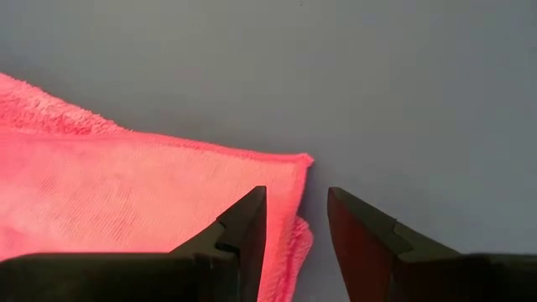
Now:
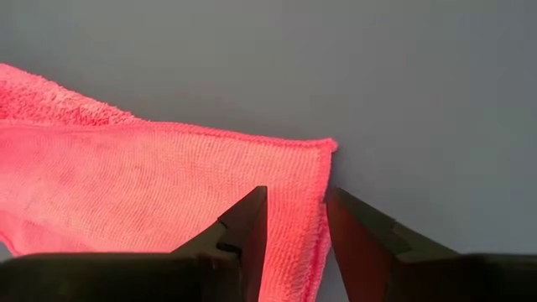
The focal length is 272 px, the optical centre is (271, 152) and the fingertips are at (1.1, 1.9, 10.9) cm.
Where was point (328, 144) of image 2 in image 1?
[304, 159]
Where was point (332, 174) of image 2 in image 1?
[307, 188]
